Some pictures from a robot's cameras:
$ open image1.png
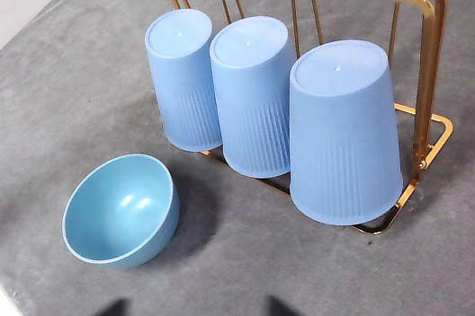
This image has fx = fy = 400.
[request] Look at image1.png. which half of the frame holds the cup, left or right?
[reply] right
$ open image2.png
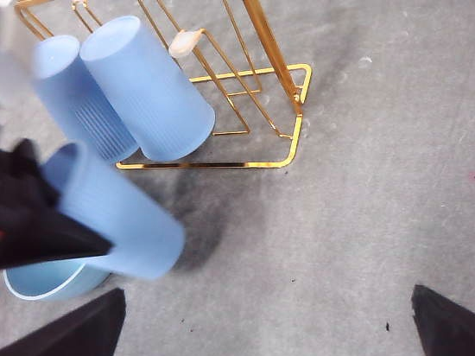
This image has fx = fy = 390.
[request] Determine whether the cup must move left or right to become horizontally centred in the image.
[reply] right
